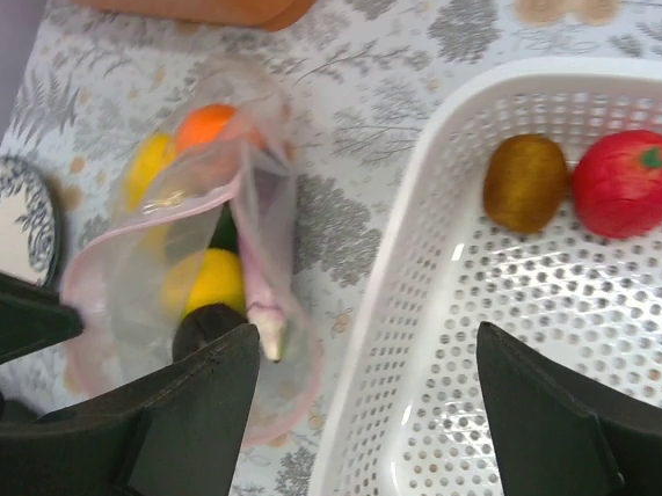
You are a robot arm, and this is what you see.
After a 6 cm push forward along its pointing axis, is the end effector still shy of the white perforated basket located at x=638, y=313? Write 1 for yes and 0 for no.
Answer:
1
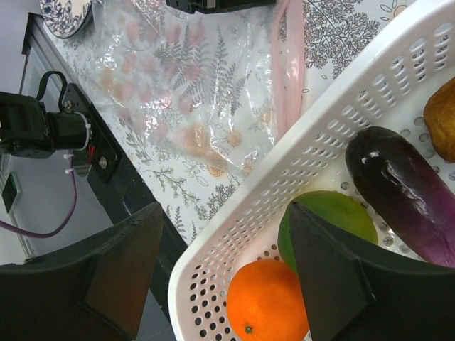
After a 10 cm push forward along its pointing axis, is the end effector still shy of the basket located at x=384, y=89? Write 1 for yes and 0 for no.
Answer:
0
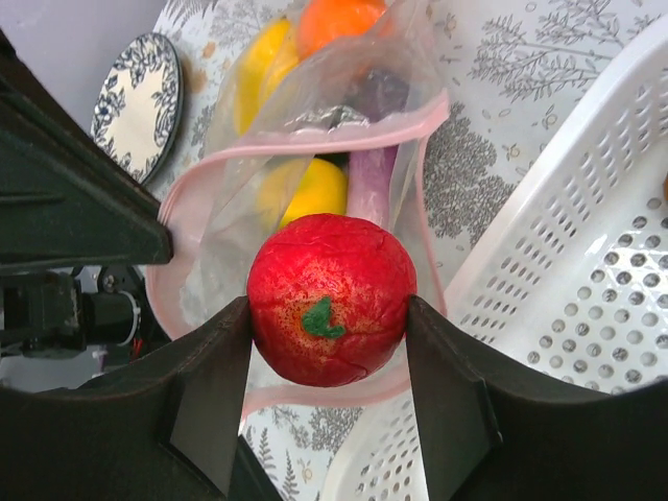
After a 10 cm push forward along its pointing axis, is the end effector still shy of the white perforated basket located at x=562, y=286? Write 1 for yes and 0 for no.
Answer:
0
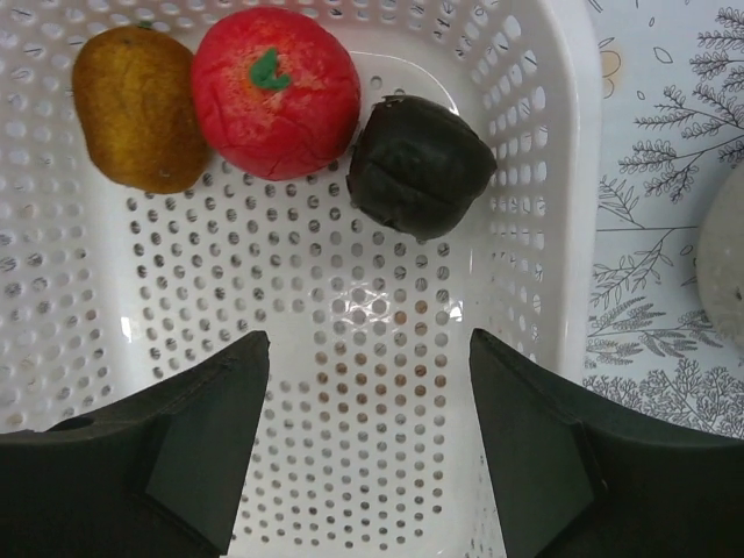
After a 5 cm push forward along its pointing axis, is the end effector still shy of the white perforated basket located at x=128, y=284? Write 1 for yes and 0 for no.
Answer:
1
